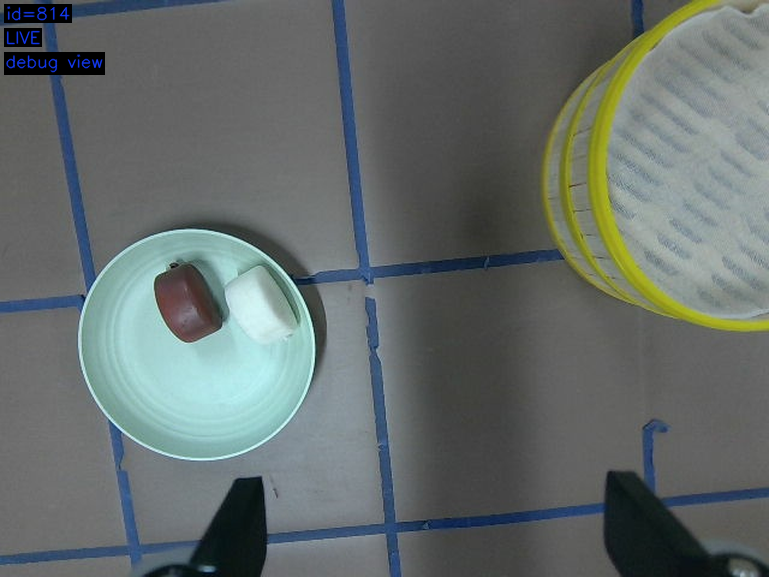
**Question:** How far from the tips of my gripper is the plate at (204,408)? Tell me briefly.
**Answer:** I'd put it at 38.2 centimeters.

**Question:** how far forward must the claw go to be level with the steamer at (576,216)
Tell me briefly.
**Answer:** About 24.8 centimeters along the axis.

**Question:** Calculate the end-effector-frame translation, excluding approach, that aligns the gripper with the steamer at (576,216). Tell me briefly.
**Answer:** Approximately 12.0 centimeters right and 8.3 centimeters up.

